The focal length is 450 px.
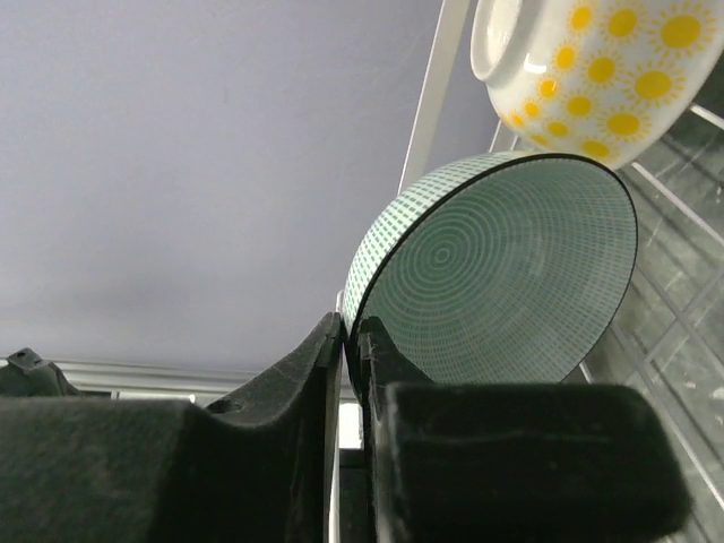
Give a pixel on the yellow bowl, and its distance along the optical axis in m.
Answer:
(600,68), 0.147 m

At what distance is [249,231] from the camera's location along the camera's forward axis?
0.548m

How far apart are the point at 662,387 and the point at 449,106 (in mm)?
333

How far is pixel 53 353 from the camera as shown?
2.314 feet

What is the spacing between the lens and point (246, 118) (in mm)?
448

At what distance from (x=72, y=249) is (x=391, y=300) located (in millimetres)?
544

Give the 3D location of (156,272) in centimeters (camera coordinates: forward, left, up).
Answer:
(58.8, 28.4, -0.5)

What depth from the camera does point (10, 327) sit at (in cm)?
65.5

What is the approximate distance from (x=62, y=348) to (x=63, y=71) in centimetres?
46.8

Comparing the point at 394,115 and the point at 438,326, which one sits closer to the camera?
the point at 438,326

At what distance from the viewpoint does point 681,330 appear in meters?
0.195

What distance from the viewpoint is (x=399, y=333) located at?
0.185 m

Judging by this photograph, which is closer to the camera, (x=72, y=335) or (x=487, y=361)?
(x=487, y=361)

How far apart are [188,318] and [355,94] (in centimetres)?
41.4

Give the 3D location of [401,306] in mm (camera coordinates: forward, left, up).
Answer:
(181, -12, -15)

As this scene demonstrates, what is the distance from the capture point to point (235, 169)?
48.8 centimetres

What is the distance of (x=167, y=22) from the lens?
0.385 m
